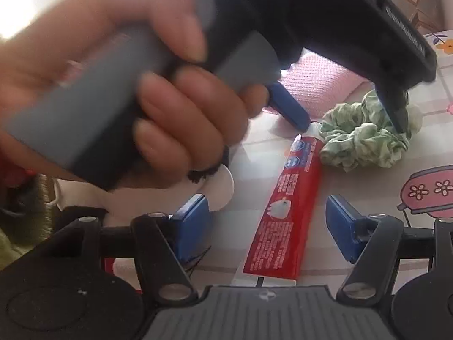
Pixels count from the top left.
> With a horizontal ruler's zero at the left edge of the photo, which has the larger reading, the scrunchie or the red tube?
the scrunchie
> To help someone find the red tube, should I tell them to look right of the scrunchie in the image?
no
> If this picture were rotated 90 degrees clockwise, which of the red tube or the scrunchie would be further left?
the red tube
